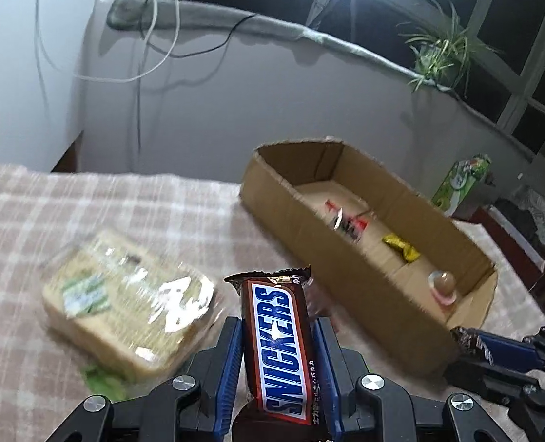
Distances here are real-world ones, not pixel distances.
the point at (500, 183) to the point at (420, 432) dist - 129.4 cm
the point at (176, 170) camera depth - 72.9 cm
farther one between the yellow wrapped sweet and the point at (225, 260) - The yellow wrapped sweet
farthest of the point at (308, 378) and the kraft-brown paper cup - No kraft-brown paper cup visible
